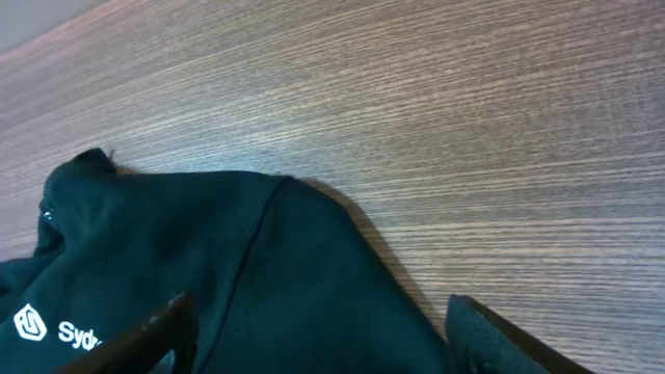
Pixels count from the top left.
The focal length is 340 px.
Question: Looking at the wrist camera feed, what's the up/down separation between the white round logo and the gripper's pointing line (cm)? Format: JSON Positive means up.
Answer: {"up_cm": -9.5}

Question: how far sideways is the white round logo from the tool tip
[cm] Format: JSON Positive means left.
Answer: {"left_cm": 19.0}

Question: Quick check: fingertips to the white round logo, along the approach axis, how far (cm)? Format: JSON
Answer: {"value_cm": 8.3}

